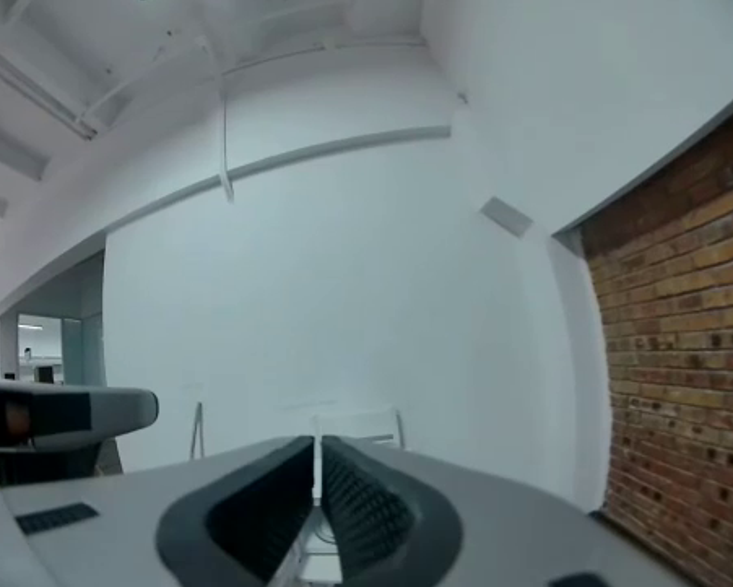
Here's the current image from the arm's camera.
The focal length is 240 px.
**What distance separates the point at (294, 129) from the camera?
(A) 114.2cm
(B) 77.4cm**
A

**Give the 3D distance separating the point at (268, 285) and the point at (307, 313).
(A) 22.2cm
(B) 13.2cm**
A

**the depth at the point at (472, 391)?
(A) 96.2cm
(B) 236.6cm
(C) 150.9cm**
A

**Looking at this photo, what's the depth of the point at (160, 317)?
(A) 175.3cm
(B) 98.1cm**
B

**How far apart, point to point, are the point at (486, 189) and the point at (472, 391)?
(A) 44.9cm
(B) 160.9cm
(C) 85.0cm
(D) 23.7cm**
C

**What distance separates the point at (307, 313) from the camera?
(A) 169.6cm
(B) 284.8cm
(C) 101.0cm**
C

